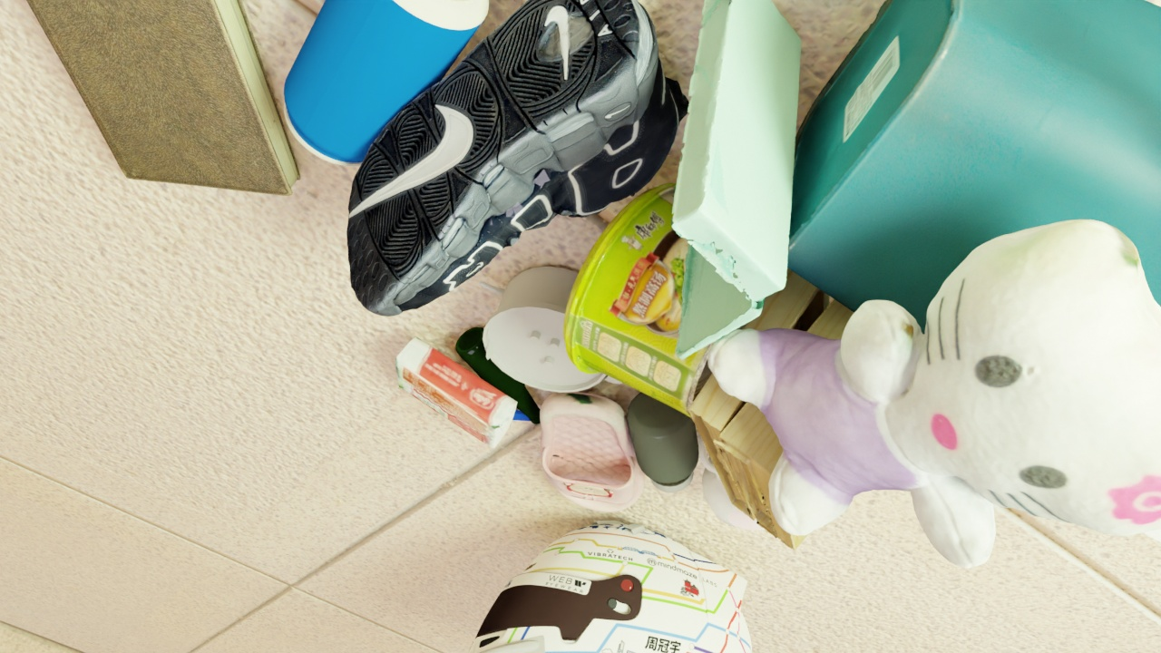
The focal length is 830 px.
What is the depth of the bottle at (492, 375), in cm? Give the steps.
Edge pixels: (467, 330), (536, 423)
True size parallel to the image plane ~ 10.9 cm
Size in the image = sqrt((536 - 467)**2 + (423 - 330)**2) = 116 px
Depth = focal length * true size / size in the image = 830 * 10.9 / 116 = 78.0 cm
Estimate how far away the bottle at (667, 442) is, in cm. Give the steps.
Edge pixels: (643, 393), (673, 491)
True size parallel to the image plane ~ 9.5 cm
Size in the image = sqrt((673 - 643)**2 + (491 - 393)**2) = 102 px
Depth = focal length * true size / size in the image = 830 * 9.5 / 102 = 77.3 cm
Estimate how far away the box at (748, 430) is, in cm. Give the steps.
Edge pixels: (792, 272), (740, 510)
True size parallel to the image plane ~ 17.4 cm
Size in the image = sqrt((792 - 740)**2 + (510 - 272)**2) = 244 px
Depth = focal length * true size / size in the image = 830 * 17.4 / 244 = 59.2 cm
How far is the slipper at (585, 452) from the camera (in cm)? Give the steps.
Edge pixels: (593, 394), (593, 510)
True size parallel to the image plane ~ 11.4 cm
Size in the image = 510 - 394 = 116 px
Depth = focal length * true size / size in the image = 830 * 11.4 / 116 = 81.6 cm
